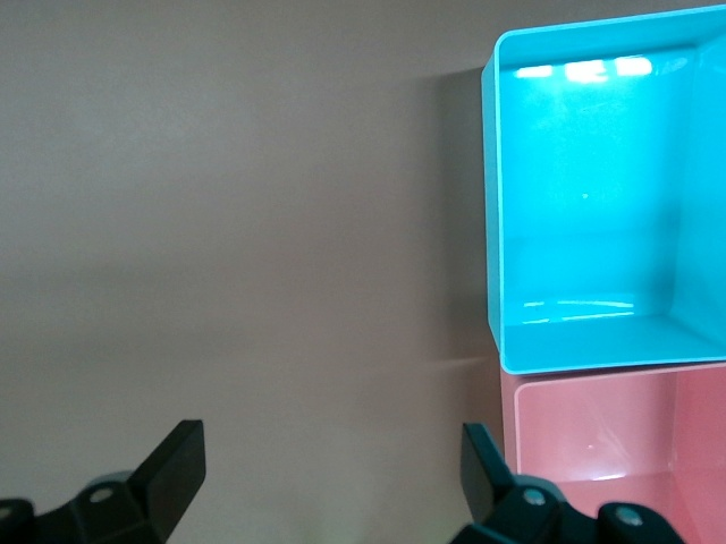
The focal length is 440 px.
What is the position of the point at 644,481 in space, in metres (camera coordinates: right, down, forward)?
(0.374, 0.278, 0.582)

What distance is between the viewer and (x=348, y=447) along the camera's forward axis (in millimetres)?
584

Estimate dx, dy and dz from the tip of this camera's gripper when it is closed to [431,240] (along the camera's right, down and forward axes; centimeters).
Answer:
(8.7, -9.8, 34.6)

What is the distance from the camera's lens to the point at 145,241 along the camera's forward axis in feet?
1.706

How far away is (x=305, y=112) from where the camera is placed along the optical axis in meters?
0.477

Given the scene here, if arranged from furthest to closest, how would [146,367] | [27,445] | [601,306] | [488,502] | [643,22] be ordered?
[27,445] → [146,367] → [601,306] → [643,22] → [488,502]

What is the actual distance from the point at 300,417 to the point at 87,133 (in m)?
0.424

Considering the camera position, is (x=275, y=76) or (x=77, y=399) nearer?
(x=275, y=76)

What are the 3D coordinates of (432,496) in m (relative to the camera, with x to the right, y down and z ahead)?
(0.092, 0.307, 0.600)

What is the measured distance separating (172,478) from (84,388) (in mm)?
556

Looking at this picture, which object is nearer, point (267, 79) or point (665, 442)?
point (267, 79)

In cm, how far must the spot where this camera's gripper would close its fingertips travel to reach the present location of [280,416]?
44.3

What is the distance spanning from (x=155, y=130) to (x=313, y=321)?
28.2 cm

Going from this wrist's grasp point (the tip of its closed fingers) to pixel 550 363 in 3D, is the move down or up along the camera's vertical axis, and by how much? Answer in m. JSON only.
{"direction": "down", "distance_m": 0.030}

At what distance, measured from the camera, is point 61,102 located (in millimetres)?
482

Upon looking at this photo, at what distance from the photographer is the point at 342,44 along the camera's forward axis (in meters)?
0.458

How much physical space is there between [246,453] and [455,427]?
28.2cm

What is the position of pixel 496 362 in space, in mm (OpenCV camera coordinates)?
(163, 110, 546)

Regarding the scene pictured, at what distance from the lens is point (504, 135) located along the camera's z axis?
47.7 centimetres

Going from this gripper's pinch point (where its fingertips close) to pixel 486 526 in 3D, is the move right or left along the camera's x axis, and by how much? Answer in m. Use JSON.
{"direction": "right", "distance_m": 0.037}

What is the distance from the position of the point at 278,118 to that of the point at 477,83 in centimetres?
21.7

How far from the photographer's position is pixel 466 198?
19.53 inches

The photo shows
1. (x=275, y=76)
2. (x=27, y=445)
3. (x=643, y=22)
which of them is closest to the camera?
(x=643, y=22)

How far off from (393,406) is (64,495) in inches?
19.26

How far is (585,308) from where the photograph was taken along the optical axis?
0.524 meters

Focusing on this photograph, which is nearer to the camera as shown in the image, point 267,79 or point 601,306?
point 267,79

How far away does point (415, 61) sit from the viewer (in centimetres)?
46.1
